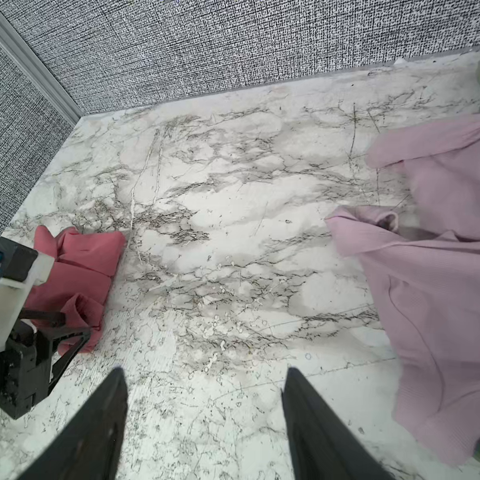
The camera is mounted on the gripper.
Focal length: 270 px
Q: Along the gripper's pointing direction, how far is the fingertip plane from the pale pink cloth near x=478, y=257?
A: 9.8 cm
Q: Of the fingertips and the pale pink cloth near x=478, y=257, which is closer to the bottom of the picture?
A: The fingertips
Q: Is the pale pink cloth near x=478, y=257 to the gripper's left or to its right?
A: Right
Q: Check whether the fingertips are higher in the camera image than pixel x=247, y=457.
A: Yes
